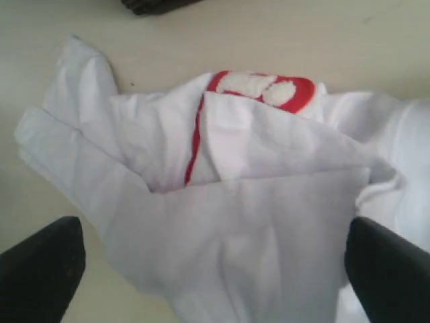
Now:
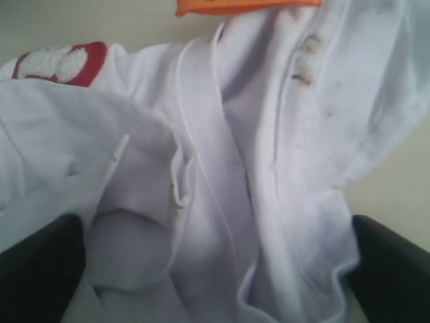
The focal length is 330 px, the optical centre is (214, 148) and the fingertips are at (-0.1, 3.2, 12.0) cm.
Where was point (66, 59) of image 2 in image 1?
[274, 87]
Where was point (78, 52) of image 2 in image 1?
[287, 83]
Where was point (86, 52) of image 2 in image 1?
[294, 85]
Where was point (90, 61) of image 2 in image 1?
[298, 93]
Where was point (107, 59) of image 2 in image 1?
[315, 95]
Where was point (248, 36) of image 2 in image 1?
out of view
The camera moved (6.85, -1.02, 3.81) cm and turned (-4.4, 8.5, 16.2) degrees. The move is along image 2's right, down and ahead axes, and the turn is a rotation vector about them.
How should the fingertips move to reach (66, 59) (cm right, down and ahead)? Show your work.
Same point in image 1: (274, 87)
Lens distortion: small
Corrected for the turn = (274, 87) rotated by (4.4, -8.5, -16.2) degrees = (203, 54)
Shift in x = 203 - 66 = 137 px
Pixels from centre = 203 - 214 = -11 px
Depth = (focal length * move right - pixels from centre * move ahead) / shift = (330 * 6.85 - (-11) * 3.81) / 137 = (2260.5 - (-41.91)) / 137 = 2302.41 / 137 = 16.8 cm
Right of the camera = (x - centre x) * depth / focal length = (66 - 214) * 16.8 / 330 = -7.5 cm
Down from the camera = (y - centre y) * depth / focal length = (59 - 148) * 16.8 / 330 = -4.5 cm
Offset = (right, down, depth) - fingertips = (-7.5, -4.5, 16.8) - (-0.1, 3.2, 12.0) = (-7.4, -7.7, 4.8) cm
Is that point where the fingertips would close? no
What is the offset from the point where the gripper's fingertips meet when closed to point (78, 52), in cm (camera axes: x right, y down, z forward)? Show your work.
Same point in image 1: (287, 83)
Lens distortion: small
Corrected for the turn = (287, 83) rotated by (4.4, -8.5, -16.2) degrees = (214, 47)
Shift in x = 214 - 78 = 136 px
Pixels from centre = 214 - 214 = 0 px
Depth = (focal length * move right - pixels from centre * move ahead) / shift = (330 * 6.85 - 0 * 3.81) / 136 = (2260.5 - 0) / 136 = 2260.5 / 136 = 16.6 cm
Right of the camera = (x - centre x) * depth / focal length = (78 - 214) * 16.6 / 330 = -6.8 cm
Down from the camera = (y - centre y) * depth / focal length = (52 - 148) * 16.6 / 330 = -4.8 cm
Offset = (right, down, depth) - fingertips = (-6.8, -4.8, 16.6) - (-0.1, 3.2, 12.0) = (-6.7, -8.0, 4.6) cm
Is that point where the fingertips would close? no
